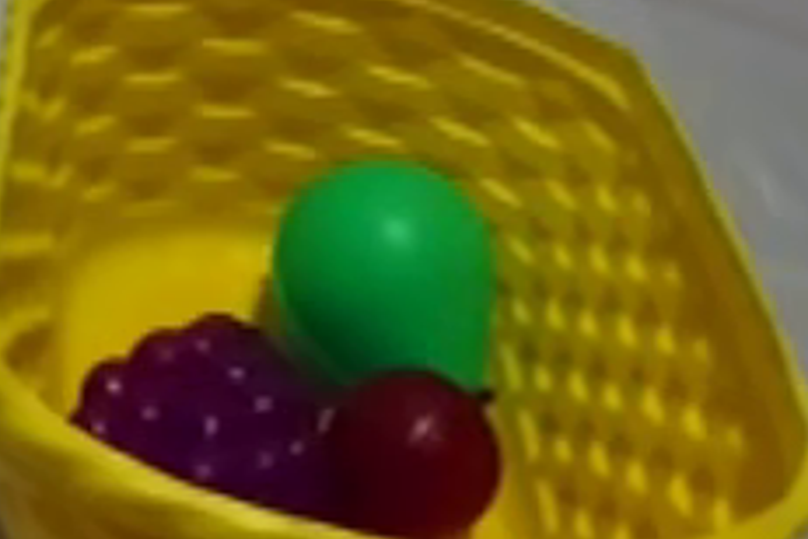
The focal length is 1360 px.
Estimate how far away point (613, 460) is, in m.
0.352
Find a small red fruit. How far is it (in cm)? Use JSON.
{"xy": [410, 439], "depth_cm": 34.2}
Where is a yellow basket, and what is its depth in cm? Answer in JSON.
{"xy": [239, 57], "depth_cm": 39.2}
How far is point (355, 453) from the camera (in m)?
0.343
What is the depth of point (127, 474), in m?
0.220
